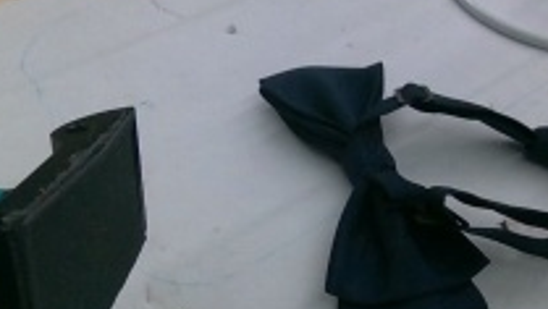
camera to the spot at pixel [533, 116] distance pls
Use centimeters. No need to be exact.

23 centimeters.

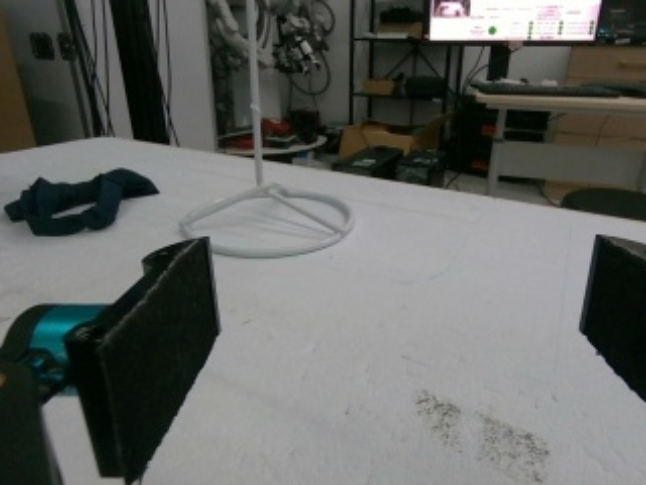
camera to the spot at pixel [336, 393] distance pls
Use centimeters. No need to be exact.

19 centimeters.

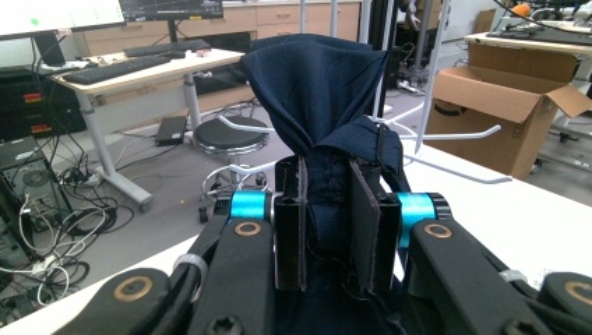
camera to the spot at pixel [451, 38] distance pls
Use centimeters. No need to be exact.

444 centimeters.

